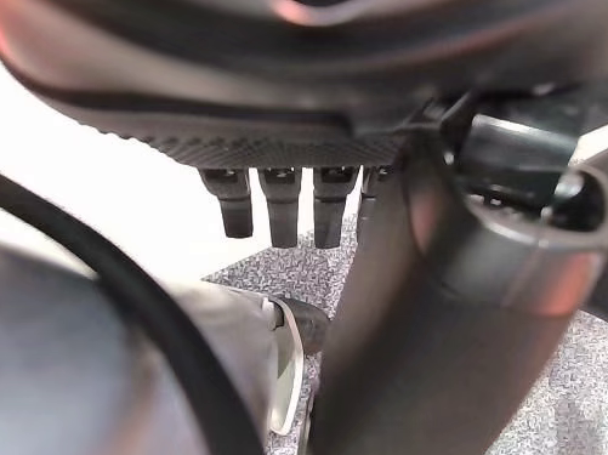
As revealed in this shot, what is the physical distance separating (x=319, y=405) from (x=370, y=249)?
0.040 meters

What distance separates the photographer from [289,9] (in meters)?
0.049

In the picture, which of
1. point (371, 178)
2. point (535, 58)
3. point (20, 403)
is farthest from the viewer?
point (371, 178)

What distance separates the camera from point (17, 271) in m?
0.093

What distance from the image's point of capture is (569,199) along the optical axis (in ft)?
0.192

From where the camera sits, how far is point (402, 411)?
2.52 inches

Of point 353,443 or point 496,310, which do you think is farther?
point 353,443

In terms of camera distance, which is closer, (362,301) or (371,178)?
(362,301)

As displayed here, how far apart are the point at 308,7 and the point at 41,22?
3.5cm

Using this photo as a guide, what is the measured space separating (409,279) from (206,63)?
4.3 cm

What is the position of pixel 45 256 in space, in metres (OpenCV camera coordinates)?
(-0.067, 0.008, 0.096)

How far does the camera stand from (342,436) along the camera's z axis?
74 millimetres

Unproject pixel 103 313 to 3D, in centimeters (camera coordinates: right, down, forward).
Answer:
(-3.8, 1.6, 6.9)

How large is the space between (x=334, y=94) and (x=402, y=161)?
0.054 ft

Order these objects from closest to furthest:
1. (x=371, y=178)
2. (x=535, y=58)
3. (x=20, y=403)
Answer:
(x=535, y=58) → (x=20, y=403) → (x=371, y=178)

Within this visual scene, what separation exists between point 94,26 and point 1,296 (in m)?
0.070

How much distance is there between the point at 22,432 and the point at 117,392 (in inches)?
1.02

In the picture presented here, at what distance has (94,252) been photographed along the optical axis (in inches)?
3.98

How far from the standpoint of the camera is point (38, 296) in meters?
0.073

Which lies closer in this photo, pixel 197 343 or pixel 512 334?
pixel 512 334

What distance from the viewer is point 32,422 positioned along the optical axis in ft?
0.229

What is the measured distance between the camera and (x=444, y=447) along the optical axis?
2.61 inches

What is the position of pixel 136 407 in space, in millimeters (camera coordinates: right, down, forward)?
(-29, 31, 62)
